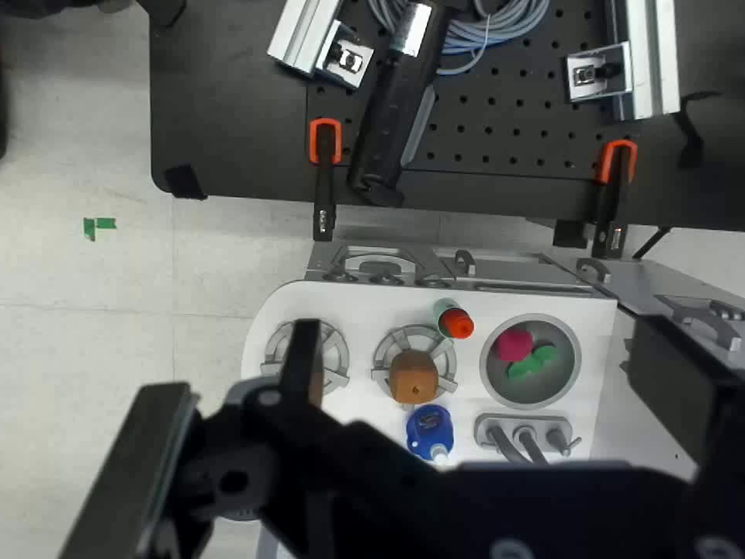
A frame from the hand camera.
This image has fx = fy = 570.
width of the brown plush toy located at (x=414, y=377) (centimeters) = 7
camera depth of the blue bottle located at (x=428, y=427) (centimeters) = 89
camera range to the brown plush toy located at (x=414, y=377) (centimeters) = 85
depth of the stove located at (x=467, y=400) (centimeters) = 93
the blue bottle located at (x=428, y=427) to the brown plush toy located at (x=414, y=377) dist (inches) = 4
